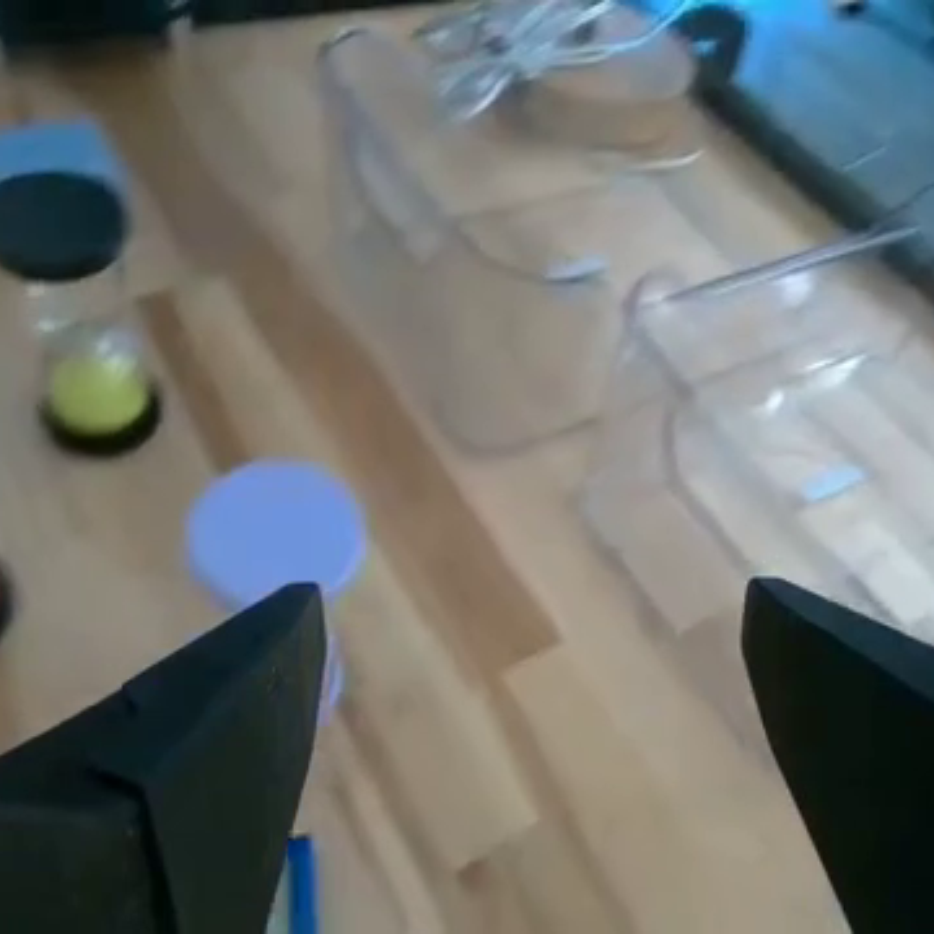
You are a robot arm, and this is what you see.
What left-right shift would put the TCP in line with the lavender hourglass at (273, 530) (meters)?

Left 0.061m.

Along the gripper's axis, how far is the lavender hourglass at (273, 530) ahead of the jaws (meters)?

About 0.098m.

